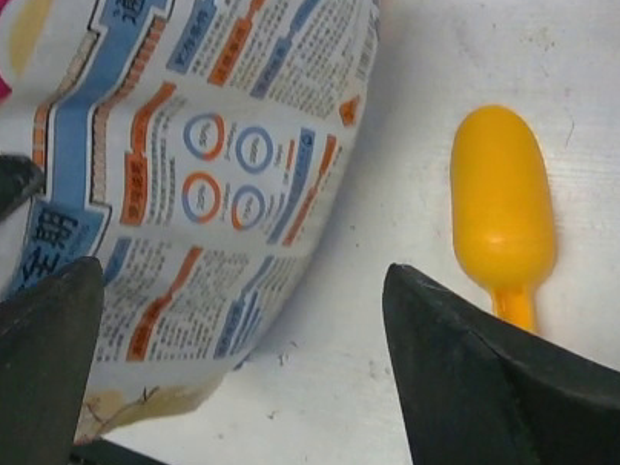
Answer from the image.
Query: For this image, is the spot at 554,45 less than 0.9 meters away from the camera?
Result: Yes.
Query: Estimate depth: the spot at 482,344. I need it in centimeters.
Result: 9.5 centimeters.
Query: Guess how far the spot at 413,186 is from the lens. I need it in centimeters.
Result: 42.7 centimeters.
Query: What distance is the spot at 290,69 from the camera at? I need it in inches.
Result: 11.5 inches.
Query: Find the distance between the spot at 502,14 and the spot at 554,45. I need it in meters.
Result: 0.040 meters.
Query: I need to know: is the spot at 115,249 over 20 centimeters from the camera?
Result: Yes.
